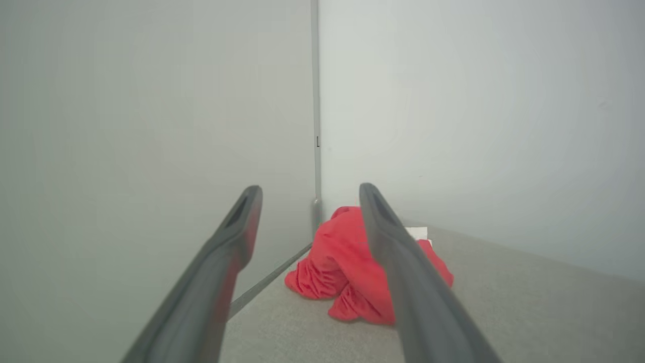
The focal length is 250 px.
**Do you think the spot at pixel (424, 108) or the spot at pixel (55, 108) is closer to the camera?**
The spot at pixel (55, 108).

**Do you think the spot at pixel (137, 260) or the spot at pixel (338, 292) is closer to the camera?**
The spot at pixel (338, 292).

**Do you think the garment at pixel (347, 262) or the spot at pixel (439, 199) is closer to the camera?**
The garment at pixel (347, 262).

**Do you think the spot at pixel (163, 193) or the spot at pixel (363, 328) is closer to the camera?**
The spot at pixel (363, 328).

**If I drew a straight line from the spot at pixel (338, 292) to the garment at pixel (347, 262), how long would it be in cm?**
Roughly 5.7 centimetres.

**Q: distance between the spot at pixel (137, 260) and the spot at pixel (424, 108) in cm?**
Roughly 70.8 centimetres.

